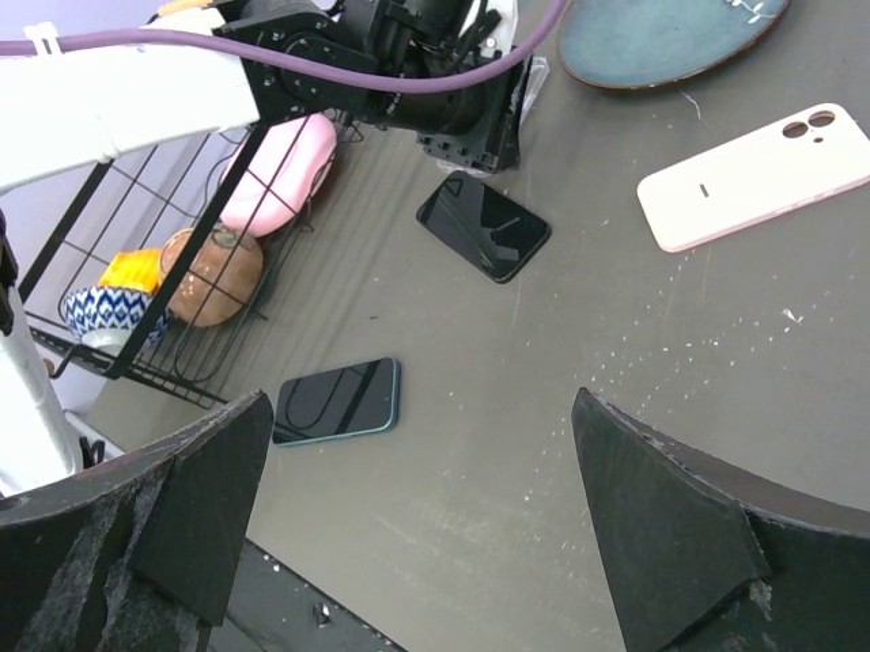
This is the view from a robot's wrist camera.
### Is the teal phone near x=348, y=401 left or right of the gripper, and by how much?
7.7 cm left, approximately.

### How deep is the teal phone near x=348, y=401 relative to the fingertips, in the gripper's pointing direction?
About 19.3 cm, forward only.

